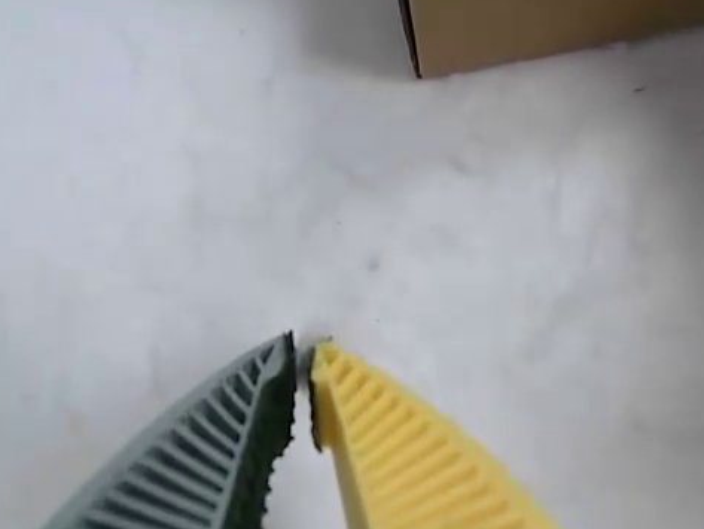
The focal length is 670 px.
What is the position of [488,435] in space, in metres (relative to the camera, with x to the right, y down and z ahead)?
(0.033, 0.041, 0.164)

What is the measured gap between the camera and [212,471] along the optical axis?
0.100 m

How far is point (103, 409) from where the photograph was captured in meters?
0.187

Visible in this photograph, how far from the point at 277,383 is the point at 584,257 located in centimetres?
9.6

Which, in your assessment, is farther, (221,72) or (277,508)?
(221,72)

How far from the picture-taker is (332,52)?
22.5 cm

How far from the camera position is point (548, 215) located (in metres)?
0.185

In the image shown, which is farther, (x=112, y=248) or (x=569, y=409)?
(x=112, y=248)

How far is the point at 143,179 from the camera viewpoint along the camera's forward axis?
0.717ft

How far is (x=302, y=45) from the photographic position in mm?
229

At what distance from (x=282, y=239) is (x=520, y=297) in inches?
2.77

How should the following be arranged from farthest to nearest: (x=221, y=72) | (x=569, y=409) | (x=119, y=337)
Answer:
1. (x=221, y=72)
2. (x=119, y=337)
3. (x=569, y=409)

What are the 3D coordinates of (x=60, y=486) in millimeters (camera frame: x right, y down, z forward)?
(-78, 59, 180)

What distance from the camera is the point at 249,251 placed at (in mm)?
199

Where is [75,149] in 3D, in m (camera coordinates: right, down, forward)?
(-0.095, -0.039, 0.230)

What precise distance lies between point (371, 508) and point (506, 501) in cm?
1.8

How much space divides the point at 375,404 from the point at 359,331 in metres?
0.066

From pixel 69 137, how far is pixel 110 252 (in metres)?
0.053

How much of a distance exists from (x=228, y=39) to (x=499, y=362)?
0.487 feet

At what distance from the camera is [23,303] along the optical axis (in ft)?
0.680

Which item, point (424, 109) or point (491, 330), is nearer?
point (491, 330)

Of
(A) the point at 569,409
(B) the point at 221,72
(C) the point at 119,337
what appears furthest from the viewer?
(B) the point at 221,72

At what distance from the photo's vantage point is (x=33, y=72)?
250mm
